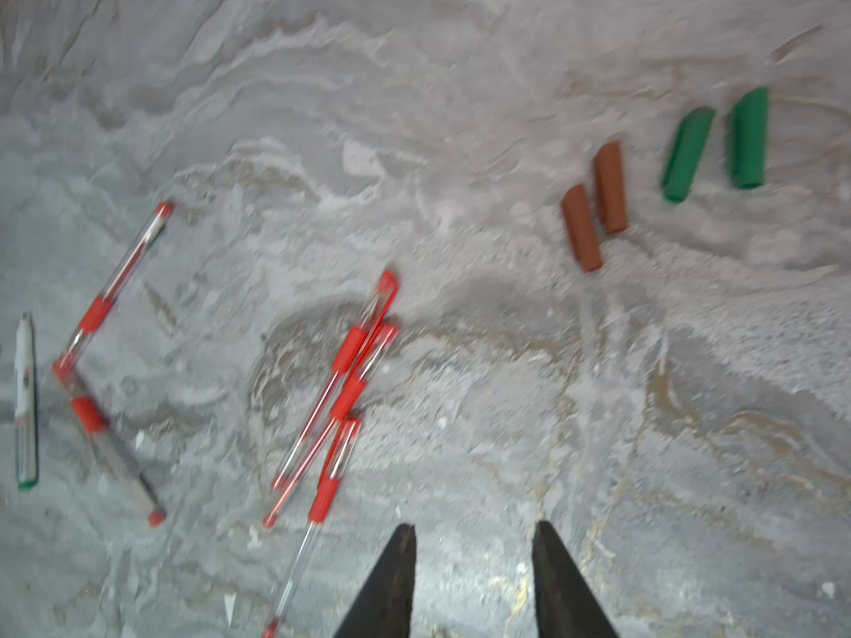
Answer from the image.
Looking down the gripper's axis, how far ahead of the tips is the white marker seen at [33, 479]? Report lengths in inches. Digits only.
6.4
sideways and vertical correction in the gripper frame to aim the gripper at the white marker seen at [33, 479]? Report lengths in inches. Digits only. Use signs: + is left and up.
(13.9, -5.9)
